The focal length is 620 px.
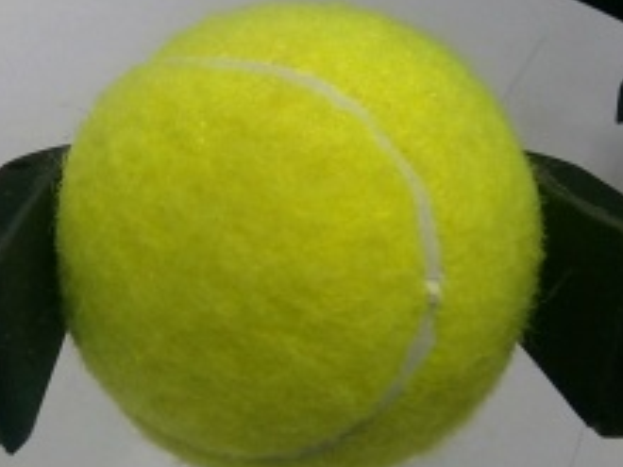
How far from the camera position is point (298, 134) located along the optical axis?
73 millimetres

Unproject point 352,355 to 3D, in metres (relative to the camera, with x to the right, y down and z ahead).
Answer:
(0.005, 0.015, 0.075)

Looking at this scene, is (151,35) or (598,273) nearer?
(598,273)

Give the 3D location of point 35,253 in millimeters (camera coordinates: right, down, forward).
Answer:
(-40, 3, 85)

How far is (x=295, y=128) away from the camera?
0.073 metres

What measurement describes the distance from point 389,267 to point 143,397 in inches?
1.50

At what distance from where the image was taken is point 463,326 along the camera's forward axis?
7.9cm

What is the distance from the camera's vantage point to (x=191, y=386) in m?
0.079

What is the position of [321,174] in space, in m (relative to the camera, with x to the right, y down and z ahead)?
(0.001, -0.007, 0.073)

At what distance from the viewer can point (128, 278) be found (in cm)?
7.8

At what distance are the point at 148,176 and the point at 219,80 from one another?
0.049 feet

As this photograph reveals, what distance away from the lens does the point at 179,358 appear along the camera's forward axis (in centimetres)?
7.8

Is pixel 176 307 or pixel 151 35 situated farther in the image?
pixel 151 35

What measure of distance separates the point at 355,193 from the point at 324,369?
2.1cm

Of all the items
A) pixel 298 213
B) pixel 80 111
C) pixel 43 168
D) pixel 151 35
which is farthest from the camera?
pixel 151 35

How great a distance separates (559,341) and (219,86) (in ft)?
0.211

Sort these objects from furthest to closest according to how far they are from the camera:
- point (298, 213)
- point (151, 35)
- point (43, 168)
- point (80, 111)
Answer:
point (151, 35), point (80, 111), point (43, 168), point (298, 213)

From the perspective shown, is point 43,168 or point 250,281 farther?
point 43,168

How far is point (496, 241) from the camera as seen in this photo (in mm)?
81

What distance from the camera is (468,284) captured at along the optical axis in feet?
0.257

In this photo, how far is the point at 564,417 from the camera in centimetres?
24.9

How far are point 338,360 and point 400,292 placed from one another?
0.011 metres

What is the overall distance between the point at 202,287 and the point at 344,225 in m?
0.019
